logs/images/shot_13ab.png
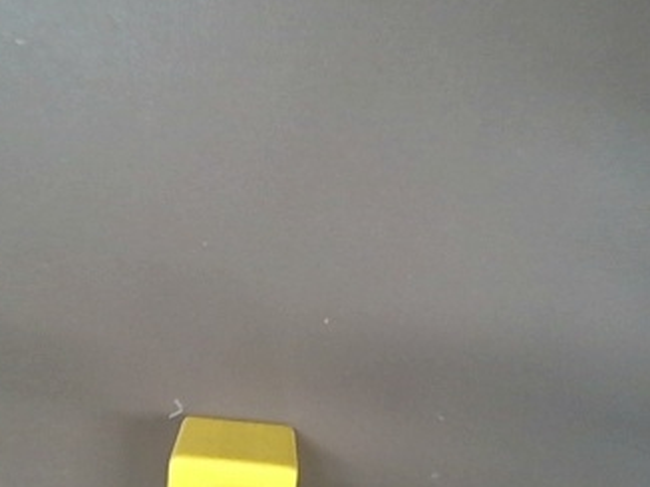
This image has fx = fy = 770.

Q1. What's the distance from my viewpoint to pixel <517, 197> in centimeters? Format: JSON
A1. {"estimate_cm": 32.9}

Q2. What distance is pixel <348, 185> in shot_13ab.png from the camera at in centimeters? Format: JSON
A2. {"estimate_cm": 32.5}

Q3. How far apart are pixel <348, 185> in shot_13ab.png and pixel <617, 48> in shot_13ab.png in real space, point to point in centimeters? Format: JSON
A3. {"estimate_cm": 12.0}

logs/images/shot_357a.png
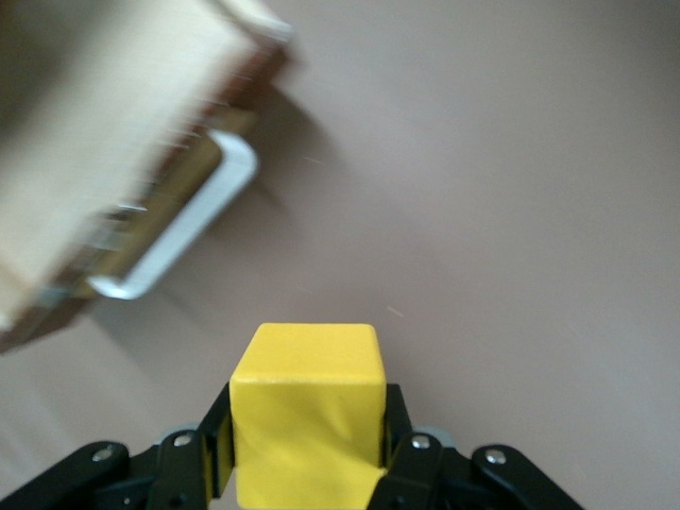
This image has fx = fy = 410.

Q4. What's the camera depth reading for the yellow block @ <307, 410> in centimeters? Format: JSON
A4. {"estimate_cm": 13.1}

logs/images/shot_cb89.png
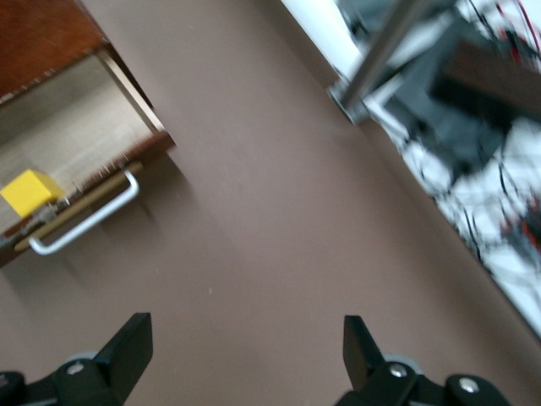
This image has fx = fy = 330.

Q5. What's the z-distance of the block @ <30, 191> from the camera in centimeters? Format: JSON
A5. {"estimate_cm": 43.5}

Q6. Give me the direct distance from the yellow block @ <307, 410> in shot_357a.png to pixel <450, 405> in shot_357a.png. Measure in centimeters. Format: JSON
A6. {"estimate_cm": 37.5}

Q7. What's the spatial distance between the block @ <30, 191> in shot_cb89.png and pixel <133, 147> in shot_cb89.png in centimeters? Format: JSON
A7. {"estimate_cm": 15.0}

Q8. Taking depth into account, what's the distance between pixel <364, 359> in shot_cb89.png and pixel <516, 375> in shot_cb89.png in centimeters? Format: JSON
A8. {"estimate_cm": 70.8}

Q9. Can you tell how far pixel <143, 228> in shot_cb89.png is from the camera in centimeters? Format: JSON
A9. {"estimate_cm": 60.9}

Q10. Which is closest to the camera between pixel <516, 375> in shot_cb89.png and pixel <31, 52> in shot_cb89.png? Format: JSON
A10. {"estimate": "pixel <31, 52> in shot_cb89.png"}

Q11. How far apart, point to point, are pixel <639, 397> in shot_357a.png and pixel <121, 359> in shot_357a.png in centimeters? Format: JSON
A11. {"estimate_cm": 59.5}

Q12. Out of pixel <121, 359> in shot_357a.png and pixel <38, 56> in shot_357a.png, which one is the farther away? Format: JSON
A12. {"estimate": "pixel <121, 359> in shot_357a.png"}

